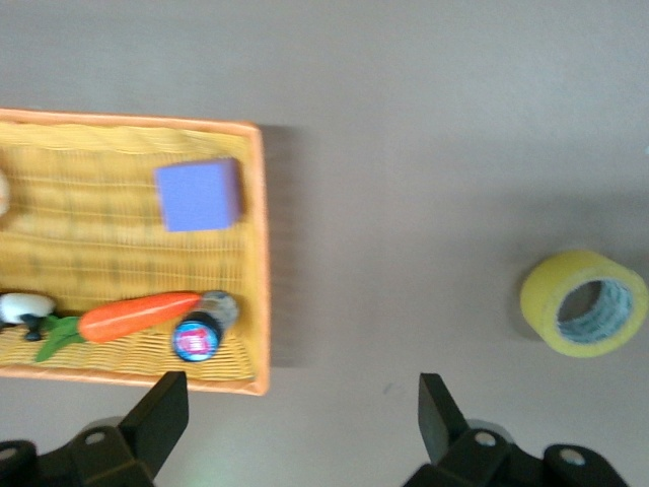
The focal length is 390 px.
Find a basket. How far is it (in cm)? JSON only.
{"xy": [86, 242], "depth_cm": 44.3}
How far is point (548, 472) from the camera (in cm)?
9.6
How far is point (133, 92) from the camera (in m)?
0.397
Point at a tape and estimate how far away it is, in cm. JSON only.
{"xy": [598, 332], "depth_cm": 43.3}
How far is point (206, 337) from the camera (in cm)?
37.8
